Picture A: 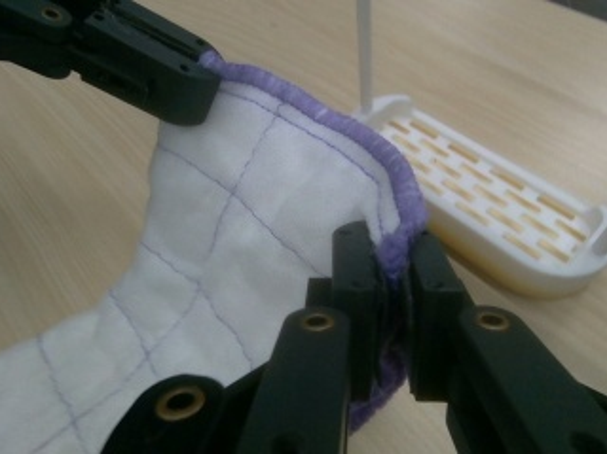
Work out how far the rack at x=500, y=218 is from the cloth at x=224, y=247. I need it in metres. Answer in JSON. {"value_m": 0.157}
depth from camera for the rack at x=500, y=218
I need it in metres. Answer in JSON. {"value_m": 0.220}
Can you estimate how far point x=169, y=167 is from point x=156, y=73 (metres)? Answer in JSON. {"value_m": 0.032}
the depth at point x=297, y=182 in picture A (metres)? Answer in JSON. {"value_m": 0.119}
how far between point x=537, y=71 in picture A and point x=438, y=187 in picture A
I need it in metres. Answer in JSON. {"value_m": 0.165}
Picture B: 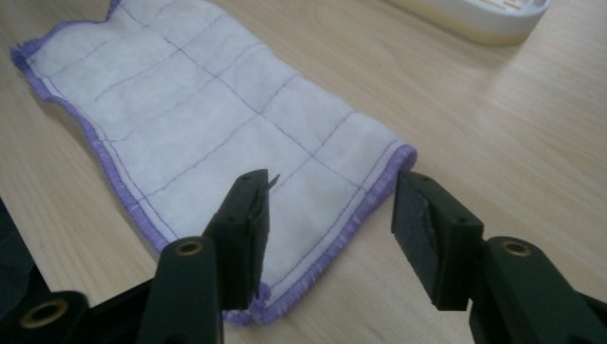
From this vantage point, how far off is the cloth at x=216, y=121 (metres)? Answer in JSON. {"value_m": 0.200}
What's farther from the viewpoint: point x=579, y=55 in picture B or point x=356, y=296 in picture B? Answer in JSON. {"value": "point x=579, y=55 in picture B"}
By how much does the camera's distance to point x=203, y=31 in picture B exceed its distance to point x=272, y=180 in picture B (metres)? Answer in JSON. {"value_m": 0.078}
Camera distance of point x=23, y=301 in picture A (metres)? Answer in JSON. {"value_m": 0.239}
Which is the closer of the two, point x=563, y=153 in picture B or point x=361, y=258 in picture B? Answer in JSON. {"value": "point x=361, y=258 in picture B"}
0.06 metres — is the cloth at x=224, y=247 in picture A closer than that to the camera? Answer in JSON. {"value": false}
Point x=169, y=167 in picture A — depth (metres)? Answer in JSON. {"value_m": 0.149}
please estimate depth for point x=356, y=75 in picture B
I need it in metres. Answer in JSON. {"value_m": 0.223}
